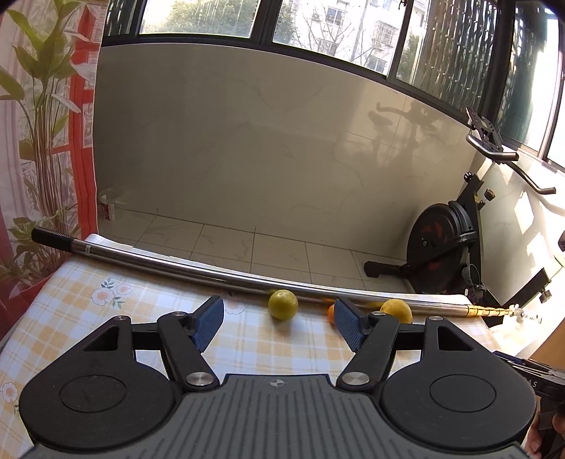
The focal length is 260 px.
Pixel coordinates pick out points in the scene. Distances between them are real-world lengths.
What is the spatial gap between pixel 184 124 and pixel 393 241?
1316 mm

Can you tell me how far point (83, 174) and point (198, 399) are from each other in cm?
86.3

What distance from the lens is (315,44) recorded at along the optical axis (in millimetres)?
1057

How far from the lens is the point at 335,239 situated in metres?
1.460

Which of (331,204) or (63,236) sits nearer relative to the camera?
(63,236)

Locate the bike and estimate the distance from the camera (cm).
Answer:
(441, 244), 105.9 cm

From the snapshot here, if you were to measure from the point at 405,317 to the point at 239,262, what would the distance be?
36.65 inches

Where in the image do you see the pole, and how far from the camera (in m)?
(198,272), 0.398 m

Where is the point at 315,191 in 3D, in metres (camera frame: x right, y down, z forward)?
(0.184, -0.238, 1.303)

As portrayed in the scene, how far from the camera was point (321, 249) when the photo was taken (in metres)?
1.459

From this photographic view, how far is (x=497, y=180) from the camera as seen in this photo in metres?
0.970

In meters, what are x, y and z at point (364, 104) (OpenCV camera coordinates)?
(0.398, -0.622, 1.067)

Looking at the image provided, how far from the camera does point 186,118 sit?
1.132 m

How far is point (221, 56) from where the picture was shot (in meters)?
0.988

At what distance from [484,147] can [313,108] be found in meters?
0.753

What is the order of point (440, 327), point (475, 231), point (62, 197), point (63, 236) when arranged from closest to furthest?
1. point (440, 327)
2. point (63, 236)
3. point (62, 197)
4. point (475, 231)

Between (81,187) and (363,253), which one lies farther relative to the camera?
(363,253)

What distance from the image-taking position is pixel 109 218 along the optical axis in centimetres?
122.8

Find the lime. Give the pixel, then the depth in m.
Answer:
(283, 304), 0.373 m

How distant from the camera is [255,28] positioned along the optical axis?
1000mm

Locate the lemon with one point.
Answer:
(397, 311)
